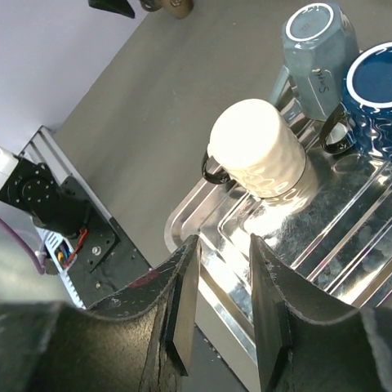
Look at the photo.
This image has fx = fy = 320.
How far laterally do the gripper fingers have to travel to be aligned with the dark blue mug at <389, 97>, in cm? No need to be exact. right 14
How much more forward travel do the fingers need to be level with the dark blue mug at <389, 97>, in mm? 163
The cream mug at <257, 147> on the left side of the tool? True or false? False.
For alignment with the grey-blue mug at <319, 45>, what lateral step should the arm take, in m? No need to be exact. right 0.09
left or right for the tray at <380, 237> right
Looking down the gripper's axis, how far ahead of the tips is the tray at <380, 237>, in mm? 95
